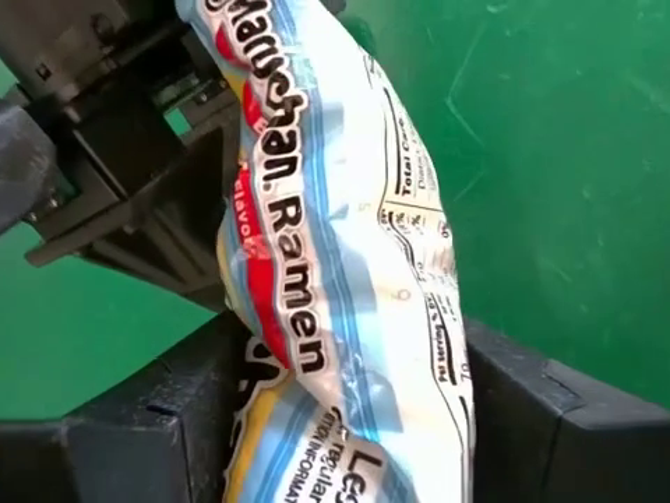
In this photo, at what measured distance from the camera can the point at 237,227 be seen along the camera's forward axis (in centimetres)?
7.7

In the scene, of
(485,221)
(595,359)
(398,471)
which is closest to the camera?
(398,471)

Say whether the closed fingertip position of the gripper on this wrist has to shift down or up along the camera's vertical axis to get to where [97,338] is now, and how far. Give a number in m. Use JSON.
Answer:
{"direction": "down", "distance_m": 0.027}

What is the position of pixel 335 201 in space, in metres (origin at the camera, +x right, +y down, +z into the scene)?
(0.000, -0.008, 0.074)

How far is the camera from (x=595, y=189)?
14.4cm

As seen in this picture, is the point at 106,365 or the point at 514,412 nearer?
the point at 514,412

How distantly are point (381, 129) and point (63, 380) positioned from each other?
231 mm

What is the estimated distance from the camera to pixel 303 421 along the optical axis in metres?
0.08

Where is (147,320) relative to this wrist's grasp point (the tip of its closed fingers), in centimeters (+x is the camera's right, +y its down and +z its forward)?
(-9.3, 1.5, 10.2)

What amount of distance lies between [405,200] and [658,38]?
12.2cm

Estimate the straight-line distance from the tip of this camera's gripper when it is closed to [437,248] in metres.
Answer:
0.04

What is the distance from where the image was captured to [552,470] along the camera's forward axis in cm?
6.5

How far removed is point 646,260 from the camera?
0.443ft

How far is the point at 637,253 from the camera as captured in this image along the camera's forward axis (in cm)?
13.6

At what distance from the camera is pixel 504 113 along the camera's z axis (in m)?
0.16

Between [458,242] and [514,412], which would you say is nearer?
[514,412]

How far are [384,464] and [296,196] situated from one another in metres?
0.04

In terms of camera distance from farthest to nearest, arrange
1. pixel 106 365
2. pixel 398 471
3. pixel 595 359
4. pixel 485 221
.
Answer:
pixel 106 365 → pixel 485 221 → pixel 595 359 → pixel 398 471

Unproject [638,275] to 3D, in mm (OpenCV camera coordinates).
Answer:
(87, 7, 135)

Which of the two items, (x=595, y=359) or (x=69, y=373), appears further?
(x=69, y=373)

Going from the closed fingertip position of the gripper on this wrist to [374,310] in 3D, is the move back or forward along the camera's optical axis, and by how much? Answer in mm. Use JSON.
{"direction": "back", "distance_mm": 37}

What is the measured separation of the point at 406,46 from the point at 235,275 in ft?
0.46

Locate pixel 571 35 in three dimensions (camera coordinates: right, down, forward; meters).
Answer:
(0.079, -0.072, 0.156)

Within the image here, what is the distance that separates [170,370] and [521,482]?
0.06m

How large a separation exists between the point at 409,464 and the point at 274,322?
3.0 centimetres

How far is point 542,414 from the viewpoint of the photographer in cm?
6.6

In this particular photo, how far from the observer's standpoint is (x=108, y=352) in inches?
8.61
